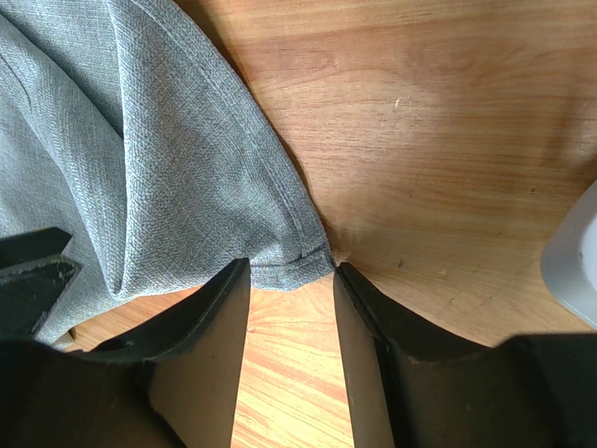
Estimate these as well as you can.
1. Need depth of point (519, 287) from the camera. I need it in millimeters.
119 mm
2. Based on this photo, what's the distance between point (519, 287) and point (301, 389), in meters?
0.114 m
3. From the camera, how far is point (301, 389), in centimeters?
19.2 cm
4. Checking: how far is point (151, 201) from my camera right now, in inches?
6.0 in
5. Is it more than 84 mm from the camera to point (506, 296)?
yes
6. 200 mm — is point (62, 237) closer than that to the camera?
no
